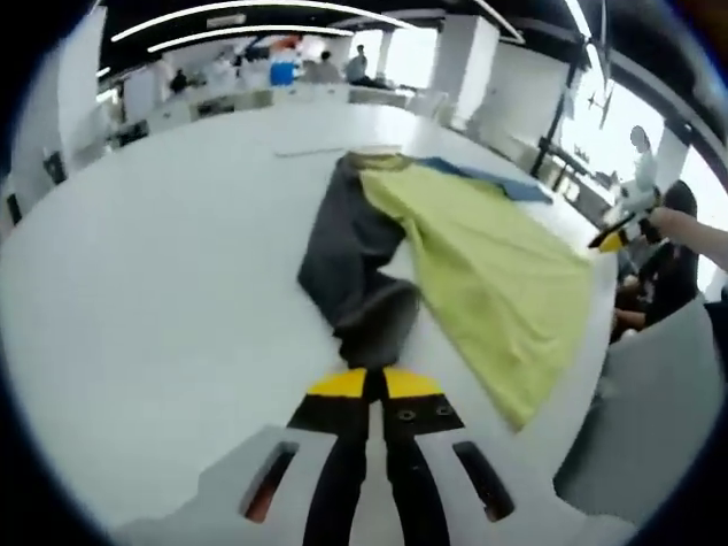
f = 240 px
1. Quick one: depth of the point at (550, 343), in cm?
19.0 cm
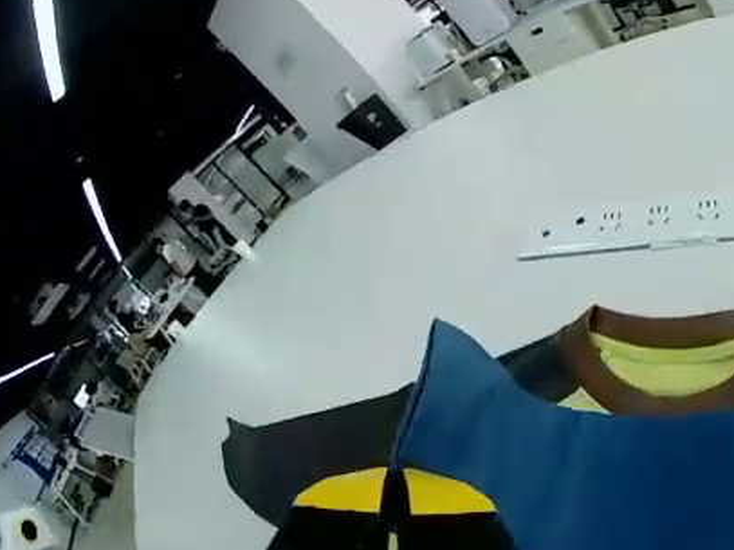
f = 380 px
2. Quick one: depth of the point at (352, 127), in cm?
233.2 cm
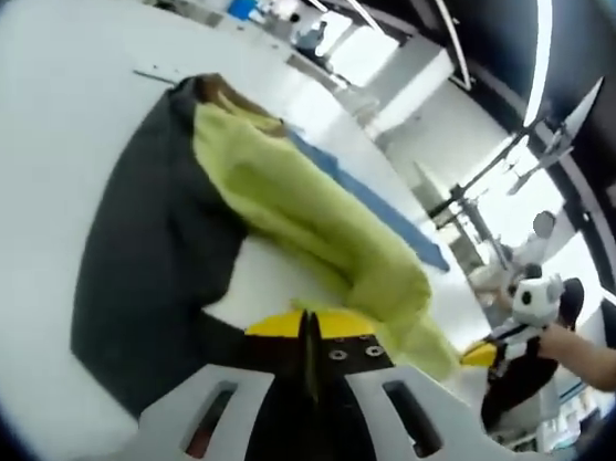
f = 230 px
3. Quick one: depth of the point at (362, 37), in cm?
402.1 cm
